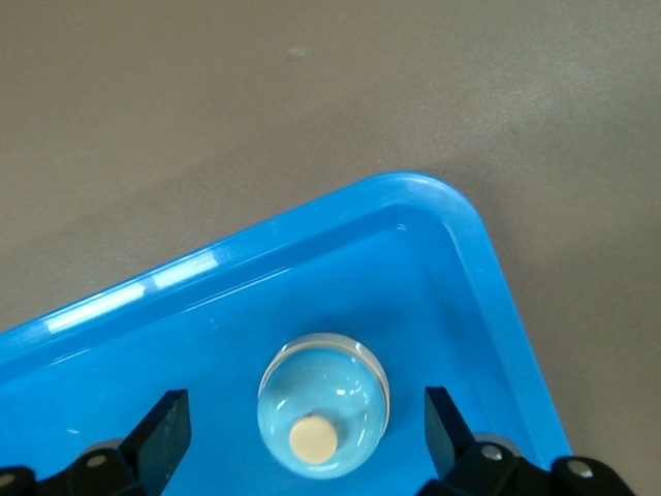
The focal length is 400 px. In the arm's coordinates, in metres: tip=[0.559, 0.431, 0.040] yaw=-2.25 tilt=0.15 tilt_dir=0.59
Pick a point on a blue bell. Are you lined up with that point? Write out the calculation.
Blue bell: at (321, 405)
Going straight down, the gripper lands at: (307, 392)
Offset right in the picture ≈ 0.006 m
Offset up in the picture ≈ -0.006 m
Picture right, in the arm's axes = (cos(yaw), sin(yaw)) = (cos(-2.25), sin(-2.25)) = (-0.628, -0.778)
Picture up, in the arm's axes = (-sin(yaw), cos(yaw)) = (0.778, -0.628)
Move = offset right × picture right + offset up × picture up = 0.006 × (-0.628, -0.778) + (-0.006) × (0.778, -0.628) = (-0.008, -0.001) m
Goal = tip + move = (0.559, 0.431) + (-0.008, -0.001) = (0.551, 0.430) m
Length of the move = √((-0.008)² + (-0.001)²) = 0.008 m
Lined up (within 0.02 m)? 0.008 < 0.02, so yes
